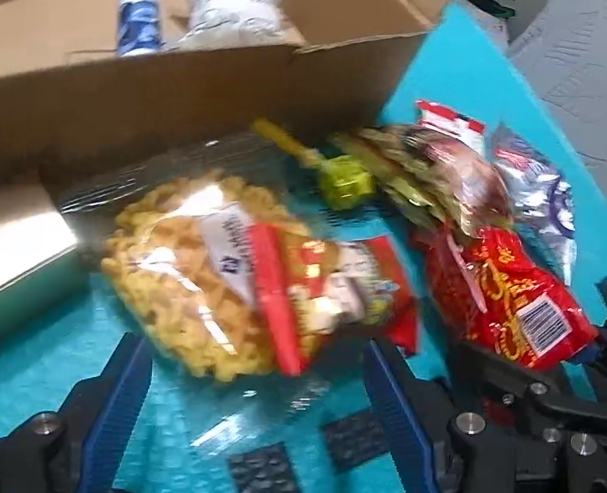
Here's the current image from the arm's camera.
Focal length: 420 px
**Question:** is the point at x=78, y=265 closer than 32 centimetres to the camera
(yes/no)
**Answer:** Yes.

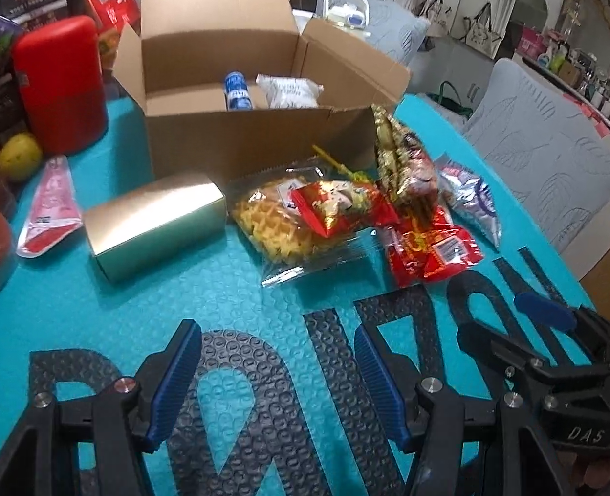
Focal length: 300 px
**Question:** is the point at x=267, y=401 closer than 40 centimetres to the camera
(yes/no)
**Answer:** Yes.

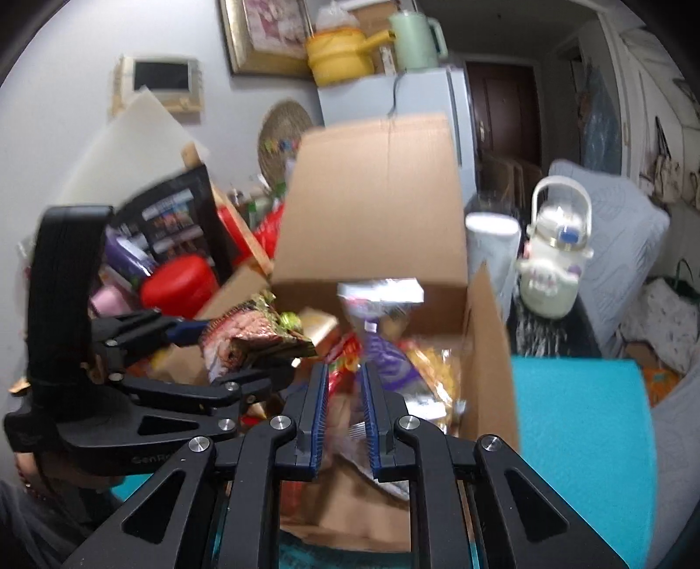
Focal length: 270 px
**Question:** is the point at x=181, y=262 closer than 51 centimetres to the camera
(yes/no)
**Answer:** Yes.

